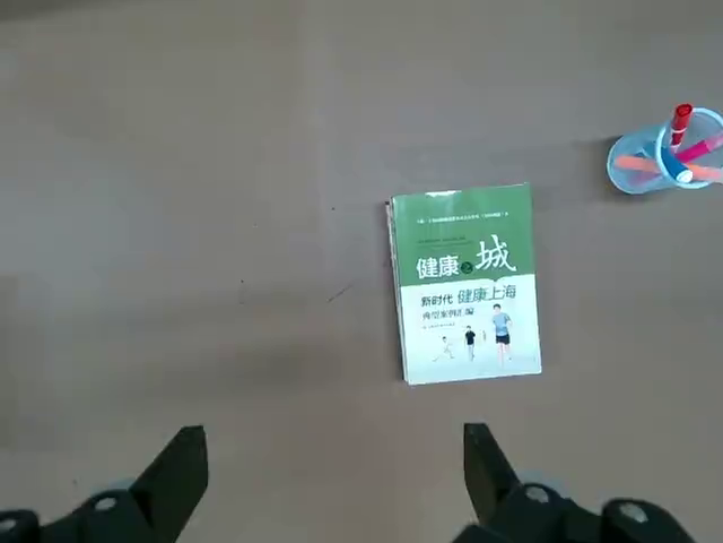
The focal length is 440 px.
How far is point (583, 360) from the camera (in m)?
0.60
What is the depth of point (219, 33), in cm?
55.9
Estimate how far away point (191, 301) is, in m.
0.58
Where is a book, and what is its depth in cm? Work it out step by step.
Position in the image: (463, 251)
Edges: (457, 191), (474, 378)
Apparent size = √((474 - 457)² + (378 - 191)²) = 188 px
True size ≈ 23.7 cm
Depth = focal length × true size / apparent size = 440 × 23.7 / 188 = 55.5 cm
